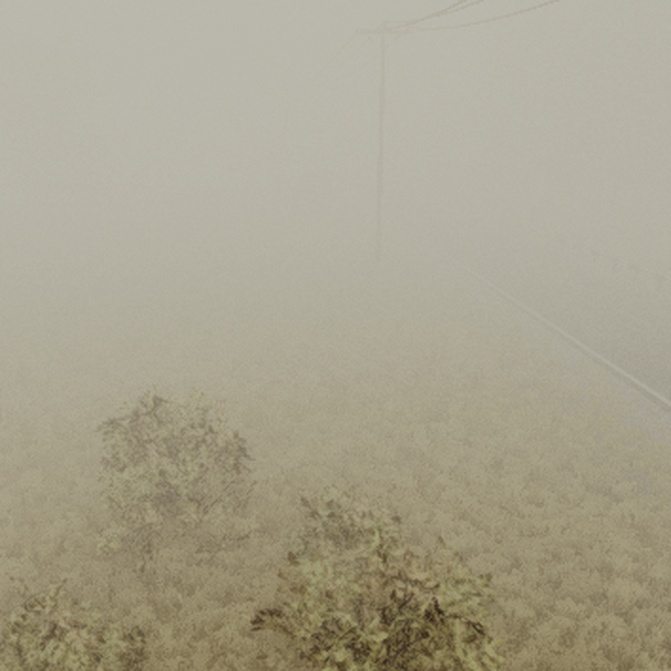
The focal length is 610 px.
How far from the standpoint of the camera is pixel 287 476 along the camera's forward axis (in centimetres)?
1405

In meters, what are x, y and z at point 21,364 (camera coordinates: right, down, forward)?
(-11.45, 1.12, 21.49)

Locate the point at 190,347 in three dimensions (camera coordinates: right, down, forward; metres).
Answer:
(-5.51, 0.54, 22.66)

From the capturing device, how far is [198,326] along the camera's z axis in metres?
25.2

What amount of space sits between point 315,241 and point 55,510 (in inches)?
1307

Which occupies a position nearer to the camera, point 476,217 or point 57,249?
point 57,249

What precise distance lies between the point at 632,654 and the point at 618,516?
3827 mm

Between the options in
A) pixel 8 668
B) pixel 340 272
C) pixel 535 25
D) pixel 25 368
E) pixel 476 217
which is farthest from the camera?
pixel 535 25

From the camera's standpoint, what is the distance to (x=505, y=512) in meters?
12.8

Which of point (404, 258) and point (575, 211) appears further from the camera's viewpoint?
point (575, 211)

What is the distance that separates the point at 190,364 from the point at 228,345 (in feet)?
6.94

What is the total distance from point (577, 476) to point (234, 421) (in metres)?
8.91

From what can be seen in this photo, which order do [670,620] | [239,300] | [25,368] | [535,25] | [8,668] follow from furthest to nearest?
[535,25] → [239,300] → [25,368] → [670,620] → [8,668]

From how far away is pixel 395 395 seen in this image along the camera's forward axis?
62.5 feet

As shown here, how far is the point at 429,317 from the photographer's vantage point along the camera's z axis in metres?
26.3

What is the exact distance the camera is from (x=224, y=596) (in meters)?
10.8

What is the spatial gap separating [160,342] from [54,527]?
12002mm

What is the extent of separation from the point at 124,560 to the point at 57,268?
89.9 ft

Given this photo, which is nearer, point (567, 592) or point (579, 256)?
point (567, 592)
